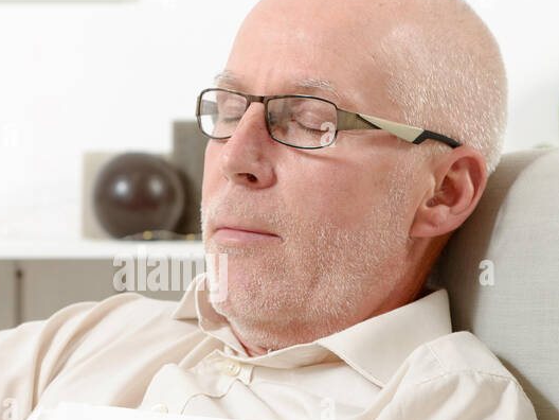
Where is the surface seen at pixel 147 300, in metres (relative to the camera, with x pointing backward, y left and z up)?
(-1.35, 0.16, -0.11)

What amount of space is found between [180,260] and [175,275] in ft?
0.15

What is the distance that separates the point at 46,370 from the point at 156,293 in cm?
103

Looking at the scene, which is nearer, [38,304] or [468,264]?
[468,264]

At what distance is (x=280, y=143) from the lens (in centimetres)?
114

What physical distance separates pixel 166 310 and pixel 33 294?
3.97 feet

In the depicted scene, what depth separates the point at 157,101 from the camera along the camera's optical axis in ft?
8.07

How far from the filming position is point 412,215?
1.16 meters

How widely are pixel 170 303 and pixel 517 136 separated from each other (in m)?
1.36

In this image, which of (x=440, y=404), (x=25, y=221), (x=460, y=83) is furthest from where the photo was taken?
(x=25, y=221)

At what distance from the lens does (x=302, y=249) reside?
44.4 inches

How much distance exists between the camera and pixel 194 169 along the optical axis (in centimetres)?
227

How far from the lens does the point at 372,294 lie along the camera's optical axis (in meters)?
1.16

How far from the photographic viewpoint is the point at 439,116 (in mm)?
1166

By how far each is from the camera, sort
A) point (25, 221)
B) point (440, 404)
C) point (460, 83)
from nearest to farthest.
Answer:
1. point (440, 404)
2. point (460, 83)
3. point (25, 221)

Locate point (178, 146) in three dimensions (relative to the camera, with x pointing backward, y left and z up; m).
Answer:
(-2.30, 0.20, 0.13)

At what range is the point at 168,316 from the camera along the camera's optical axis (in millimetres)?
1299

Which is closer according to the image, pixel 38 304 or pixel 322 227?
pixel 322 227

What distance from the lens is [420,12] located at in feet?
3.86

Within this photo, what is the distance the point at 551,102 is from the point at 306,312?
1497 mm

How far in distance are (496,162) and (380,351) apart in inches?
10.4

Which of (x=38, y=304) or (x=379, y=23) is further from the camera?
(x=38, y=304)

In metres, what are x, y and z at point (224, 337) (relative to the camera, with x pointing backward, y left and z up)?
(-1.22, 0.06, -0.14)
